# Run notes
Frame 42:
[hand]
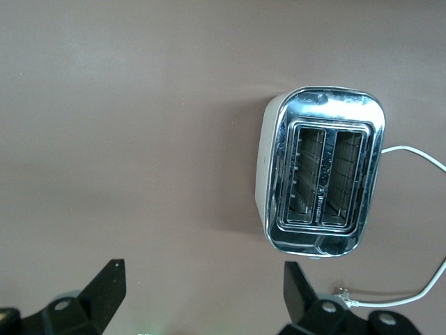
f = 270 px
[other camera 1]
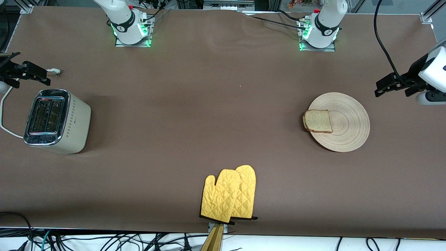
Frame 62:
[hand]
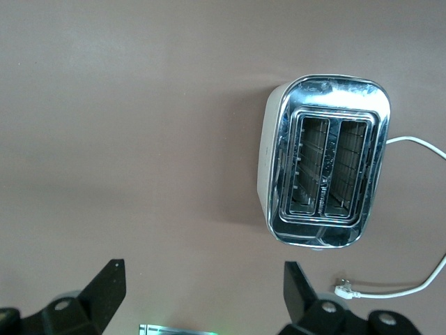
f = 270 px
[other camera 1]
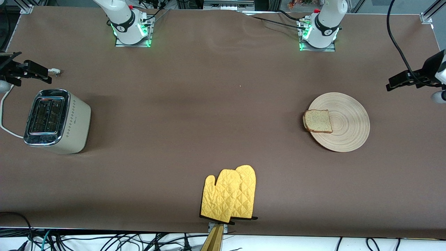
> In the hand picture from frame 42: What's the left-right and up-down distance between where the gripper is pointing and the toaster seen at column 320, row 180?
Right by 15 centimetres, up by 2 centimetres.
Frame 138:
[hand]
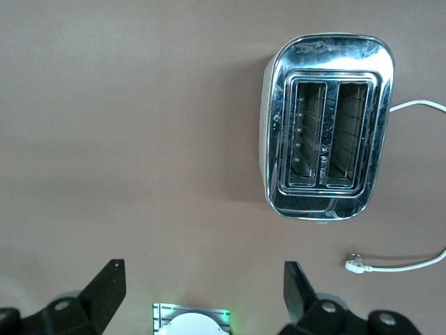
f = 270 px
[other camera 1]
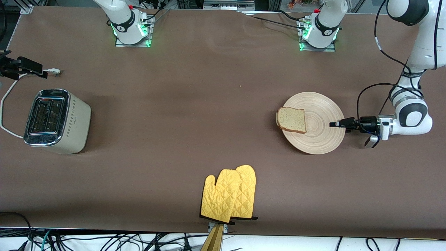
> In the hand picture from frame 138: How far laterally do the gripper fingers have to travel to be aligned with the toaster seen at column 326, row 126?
Right by 14 centimetres.
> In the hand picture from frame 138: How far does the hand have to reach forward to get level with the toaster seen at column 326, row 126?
~20 centimetres.
